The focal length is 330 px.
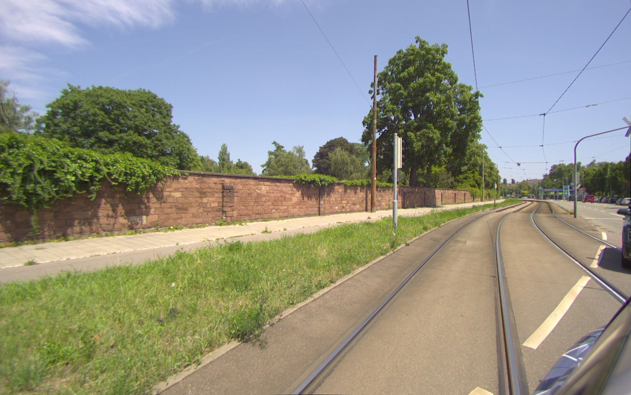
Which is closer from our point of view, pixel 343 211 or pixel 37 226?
pixel 37 226

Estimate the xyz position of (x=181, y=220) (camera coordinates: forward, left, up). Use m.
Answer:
(11.70, 4.63, -0.91)

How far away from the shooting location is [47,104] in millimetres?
45704

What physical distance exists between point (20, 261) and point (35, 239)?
2.20 metres

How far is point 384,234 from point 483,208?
81.2ft

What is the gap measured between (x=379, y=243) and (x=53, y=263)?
7.40 meters

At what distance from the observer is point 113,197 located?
9864 mm

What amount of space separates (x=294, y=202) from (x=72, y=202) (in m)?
9.86

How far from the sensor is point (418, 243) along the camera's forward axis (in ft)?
31.8

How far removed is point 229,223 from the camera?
13.3 m

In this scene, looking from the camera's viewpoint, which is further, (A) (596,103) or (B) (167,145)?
(B) (167,145)

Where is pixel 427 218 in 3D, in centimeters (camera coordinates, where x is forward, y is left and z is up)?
(1732, -618, -124)

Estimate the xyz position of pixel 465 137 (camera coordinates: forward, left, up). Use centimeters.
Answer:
(3218, -1526, 536)

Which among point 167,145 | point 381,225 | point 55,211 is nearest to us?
point 55,211

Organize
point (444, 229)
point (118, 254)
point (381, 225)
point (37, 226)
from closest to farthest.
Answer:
point (118, 254) → point (37, 226) → point (381, 225) → point (444, 229)

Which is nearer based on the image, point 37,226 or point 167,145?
point 37,226

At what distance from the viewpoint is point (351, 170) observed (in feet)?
254

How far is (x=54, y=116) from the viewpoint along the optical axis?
4498 cm

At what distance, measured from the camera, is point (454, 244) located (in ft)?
32.3

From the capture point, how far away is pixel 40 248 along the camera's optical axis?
7.68 metres

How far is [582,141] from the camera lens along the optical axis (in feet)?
70.7

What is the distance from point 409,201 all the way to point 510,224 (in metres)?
14.8

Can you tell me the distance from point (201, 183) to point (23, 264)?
253 inches
